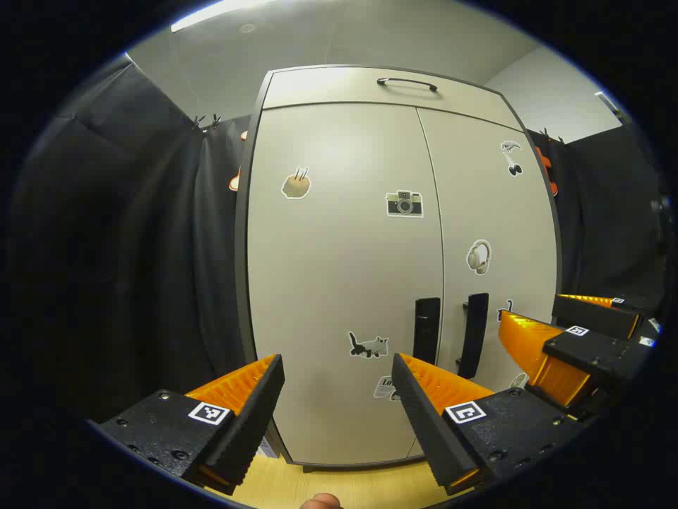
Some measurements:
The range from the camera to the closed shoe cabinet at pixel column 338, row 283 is 26.7 centimetres.
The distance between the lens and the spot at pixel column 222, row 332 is 65.7 centimetres.
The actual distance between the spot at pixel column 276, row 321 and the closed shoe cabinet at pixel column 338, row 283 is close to 9.6 centimetres.
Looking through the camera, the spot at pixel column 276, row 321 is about 26.3 centimetres away.
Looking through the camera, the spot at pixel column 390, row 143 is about 27.6 centimetres away.
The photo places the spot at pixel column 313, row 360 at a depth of 26.3 centimetres.
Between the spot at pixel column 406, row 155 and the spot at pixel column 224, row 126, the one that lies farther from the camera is the spot at pixel column 224, row 126.
